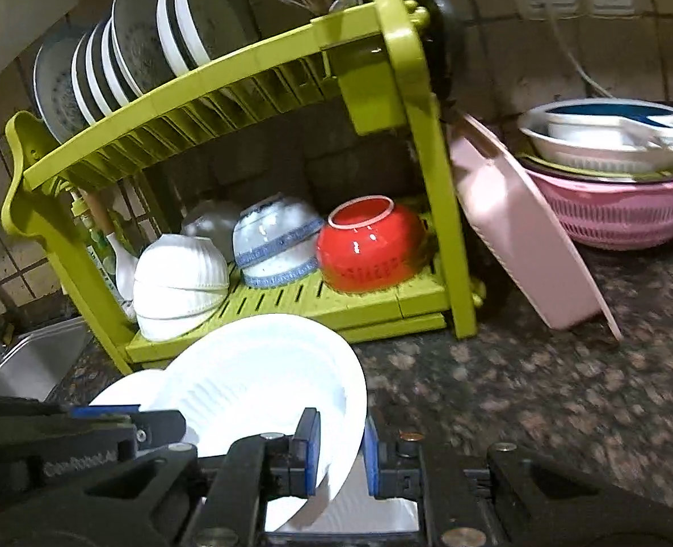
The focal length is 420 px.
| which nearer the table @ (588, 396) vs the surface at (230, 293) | table @ (588, 396) |
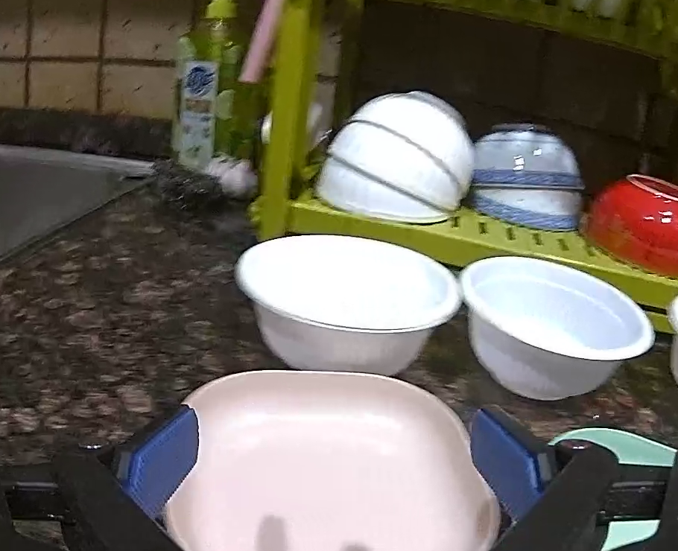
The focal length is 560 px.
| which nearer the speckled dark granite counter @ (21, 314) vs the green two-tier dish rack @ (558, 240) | speckled dark granite counter |
